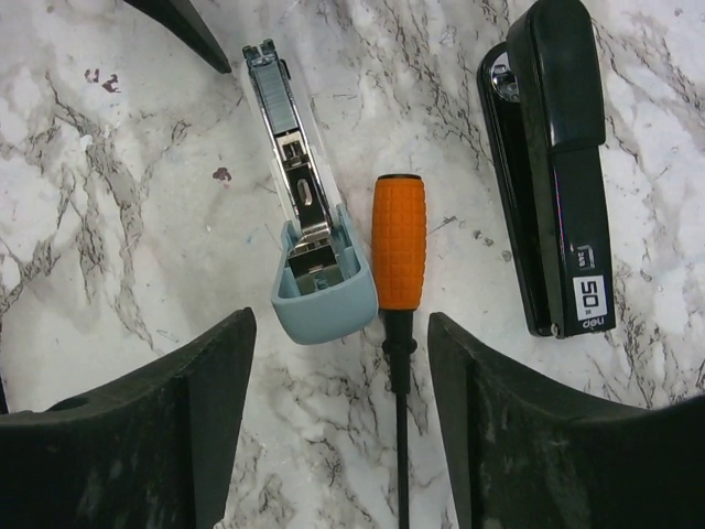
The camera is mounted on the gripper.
- The surface at (44, 163) closer than the surface at (507, 493)?
= No.
- Which is the more faraway one, the surface at (551, 190) or the surface at (412, 371)?
= surface at (412, 371)
- Camera-to-surface at (331, 271) range (metres)? Number only.
= 0.163
- The surface at (380, 125) is further than the surface at (153, 369) by how much (metres)? Number only.
= 0.131
- Distance, the surface at (551, 190) to the surface at (380, 125) (metres)? Number only.
= 0.094
